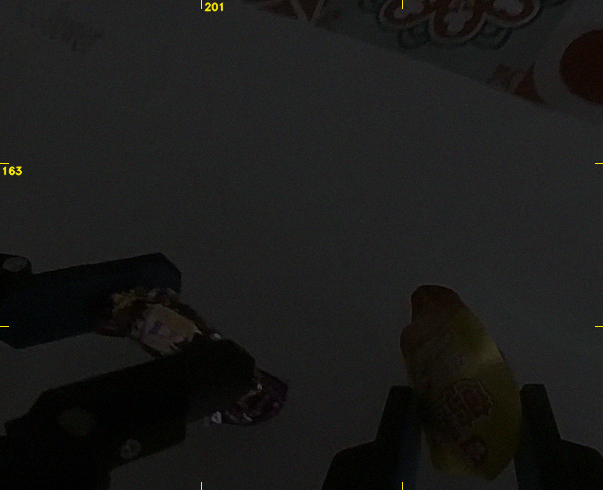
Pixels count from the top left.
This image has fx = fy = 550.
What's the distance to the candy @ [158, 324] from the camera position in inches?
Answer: Roughly 5.2 inches
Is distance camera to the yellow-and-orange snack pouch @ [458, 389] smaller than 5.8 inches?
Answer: Yes
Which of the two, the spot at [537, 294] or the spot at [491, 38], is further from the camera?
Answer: The spot at [491, 38]
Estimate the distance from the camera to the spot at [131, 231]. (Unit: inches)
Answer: Roughly 8.2 inches
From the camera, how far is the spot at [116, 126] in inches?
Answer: Roughly 9.4 inches
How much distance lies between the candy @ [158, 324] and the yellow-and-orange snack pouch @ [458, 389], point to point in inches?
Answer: Roughly 2.9 inches
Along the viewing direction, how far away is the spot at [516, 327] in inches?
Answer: Roughly 5.3 inches
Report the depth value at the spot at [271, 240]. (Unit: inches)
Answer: Roughly 7.0 inches
